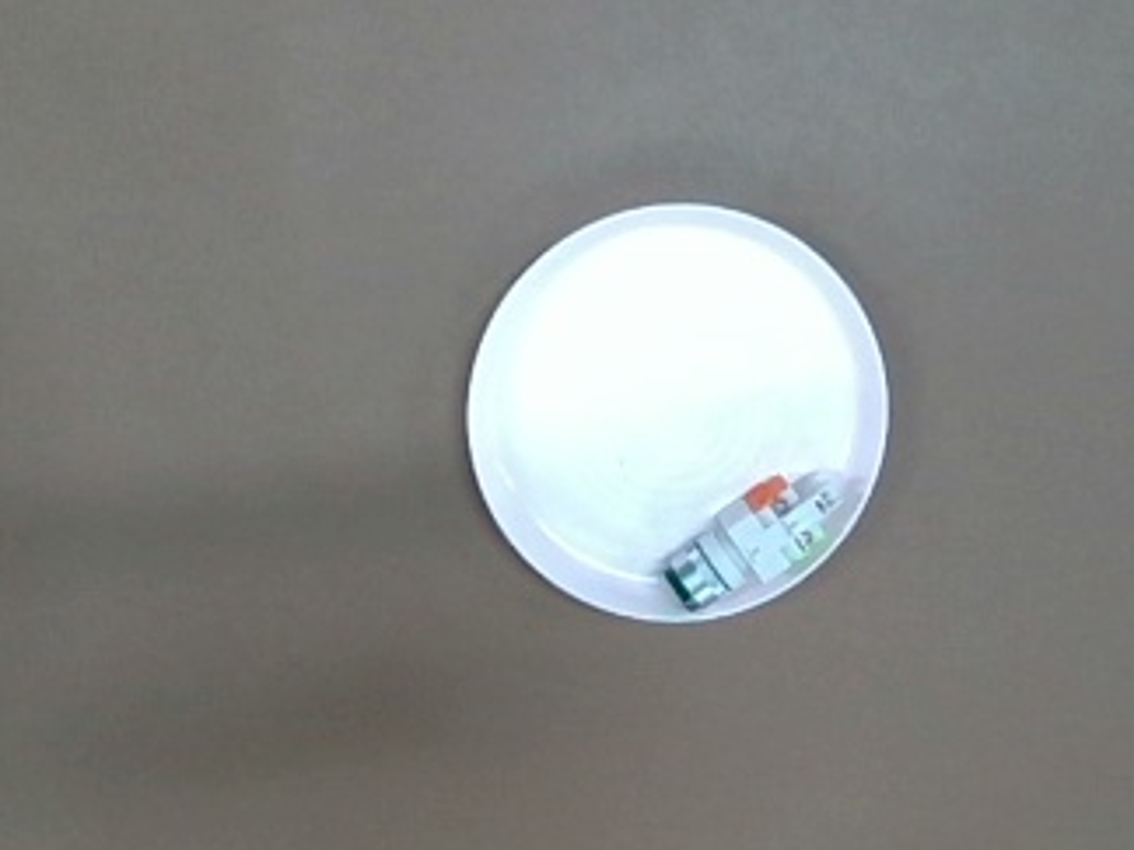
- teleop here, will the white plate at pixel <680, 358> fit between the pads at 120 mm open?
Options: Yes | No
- No
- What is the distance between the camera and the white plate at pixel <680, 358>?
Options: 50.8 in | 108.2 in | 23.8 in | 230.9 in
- 23.8 in
